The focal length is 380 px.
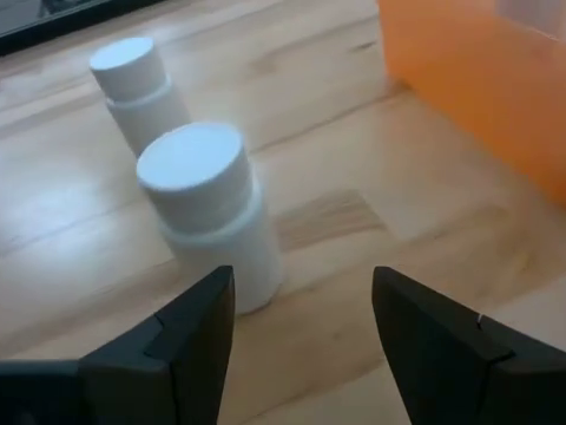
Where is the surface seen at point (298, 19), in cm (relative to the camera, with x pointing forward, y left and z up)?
(35.6, -1.5, 17.9)

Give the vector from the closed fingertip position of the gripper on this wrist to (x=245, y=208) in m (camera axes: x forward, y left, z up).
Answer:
(0.020, 0.019, 0.022)

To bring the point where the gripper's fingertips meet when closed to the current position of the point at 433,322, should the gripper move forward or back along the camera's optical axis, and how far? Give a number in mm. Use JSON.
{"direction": "back", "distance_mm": 36}

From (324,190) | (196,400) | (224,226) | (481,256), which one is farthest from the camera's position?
(324,190)

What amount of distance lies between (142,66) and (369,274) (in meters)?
0.148

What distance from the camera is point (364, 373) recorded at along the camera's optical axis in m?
0.141

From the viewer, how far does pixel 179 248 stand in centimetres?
13.5

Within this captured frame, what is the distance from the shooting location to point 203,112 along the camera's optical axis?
0.277 meters

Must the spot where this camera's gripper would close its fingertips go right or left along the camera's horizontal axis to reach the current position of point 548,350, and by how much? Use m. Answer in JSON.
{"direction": "right", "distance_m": 0.037}

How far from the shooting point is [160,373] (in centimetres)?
5.3

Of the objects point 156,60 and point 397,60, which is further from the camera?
point 397,60

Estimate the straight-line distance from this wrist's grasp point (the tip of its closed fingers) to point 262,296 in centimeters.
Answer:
5.5

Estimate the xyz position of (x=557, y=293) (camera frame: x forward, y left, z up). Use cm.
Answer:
(14.9, -10.6, -3.1)

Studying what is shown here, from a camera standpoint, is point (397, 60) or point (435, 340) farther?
point (397, 60)

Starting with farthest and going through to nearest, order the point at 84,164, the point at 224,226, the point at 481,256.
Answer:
the point at 84,164 > the point at 481,256 > the point at 224,226

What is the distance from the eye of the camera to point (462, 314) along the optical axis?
0.249 ft

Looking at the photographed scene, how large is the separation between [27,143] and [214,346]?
0.969 feet

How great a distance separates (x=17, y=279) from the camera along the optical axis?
0.200 metres

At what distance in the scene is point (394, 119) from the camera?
0.771 feet

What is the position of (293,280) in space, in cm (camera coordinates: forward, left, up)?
(17.2, -0.4, -3.0)

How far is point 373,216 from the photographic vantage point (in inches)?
7.43

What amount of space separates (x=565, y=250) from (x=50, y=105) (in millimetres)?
381

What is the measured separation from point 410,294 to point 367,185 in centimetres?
12.2

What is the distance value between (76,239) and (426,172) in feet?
0.644

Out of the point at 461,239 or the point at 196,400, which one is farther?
the point at 461,239

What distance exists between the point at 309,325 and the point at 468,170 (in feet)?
0.379

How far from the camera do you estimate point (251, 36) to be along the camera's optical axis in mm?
351
